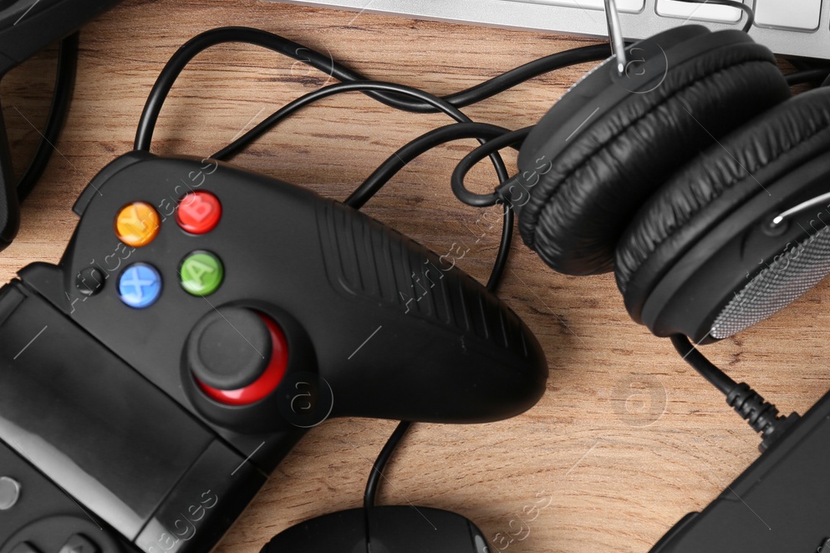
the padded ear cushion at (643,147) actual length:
6.5 centimeters.
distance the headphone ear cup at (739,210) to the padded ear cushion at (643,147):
2.4 centimeters.
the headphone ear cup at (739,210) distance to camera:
24.7 centimeters.
